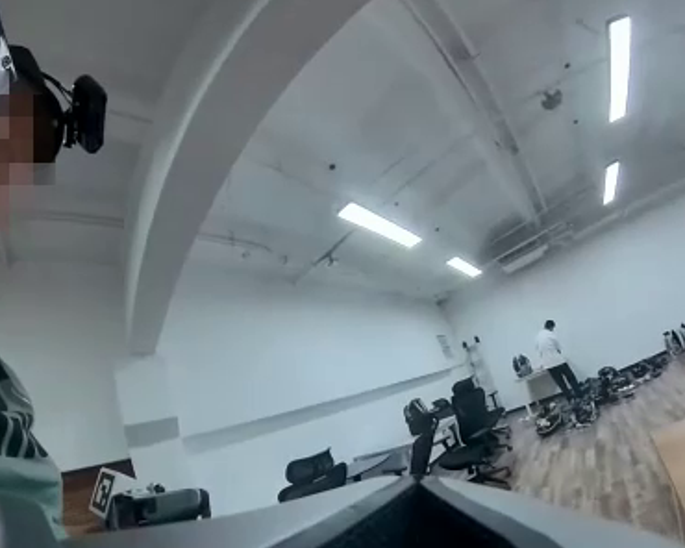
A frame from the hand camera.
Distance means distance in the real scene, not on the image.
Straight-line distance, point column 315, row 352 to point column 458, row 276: 11.9 ft.
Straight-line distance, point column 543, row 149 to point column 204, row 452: 17.2 ft.
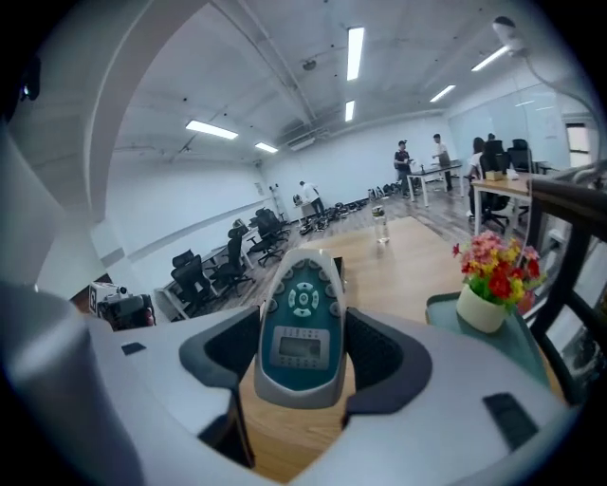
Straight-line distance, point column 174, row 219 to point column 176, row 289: 5.0 ft.
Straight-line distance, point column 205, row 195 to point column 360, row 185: 17.0 ft.
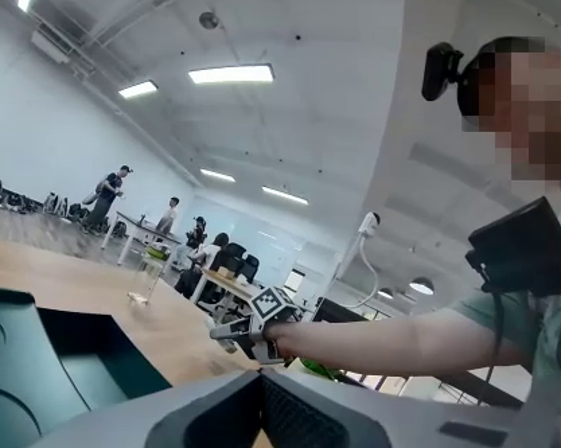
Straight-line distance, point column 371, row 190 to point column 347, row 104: 5.7 ft.
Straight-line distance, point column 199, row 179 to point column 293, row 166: 10.2 ft.
